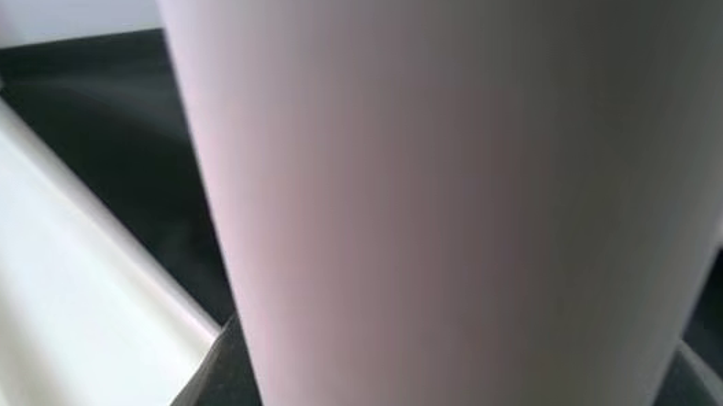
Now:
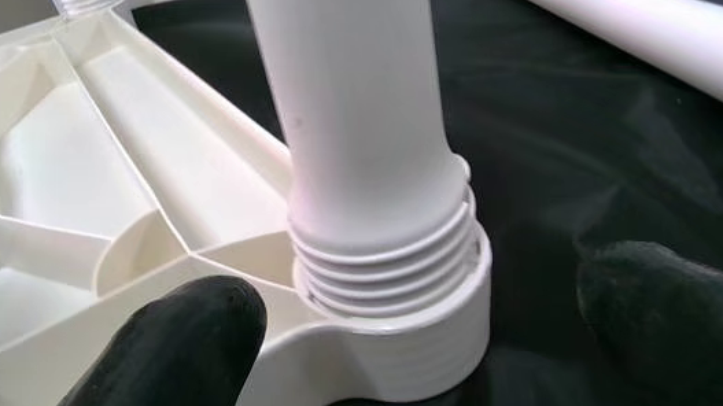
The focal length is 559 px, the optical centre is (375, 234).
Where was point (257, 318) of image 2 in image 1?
on the gripper
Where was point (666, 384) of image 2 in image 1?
on the gripper
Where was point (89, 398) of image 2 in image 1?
on the gripper
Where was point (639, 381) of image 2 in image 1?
on the gripper
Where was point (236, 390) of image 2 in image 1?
on the gripper
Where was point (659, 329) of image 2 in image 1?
on the gripper
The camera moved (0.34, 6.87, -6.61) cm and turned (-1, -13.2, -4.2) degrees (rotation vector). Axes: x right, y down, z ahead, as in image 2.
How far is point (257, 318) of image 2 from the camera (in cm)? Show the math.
In image 1: it moves with the camera, so can't triangulate
Depth by eye ≈ 9.4 cm
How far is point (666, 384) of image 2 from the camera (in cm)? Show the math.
In image 1: it moves with the camera, so can't triangulate
Depth by eye ≈ 7.6 cm
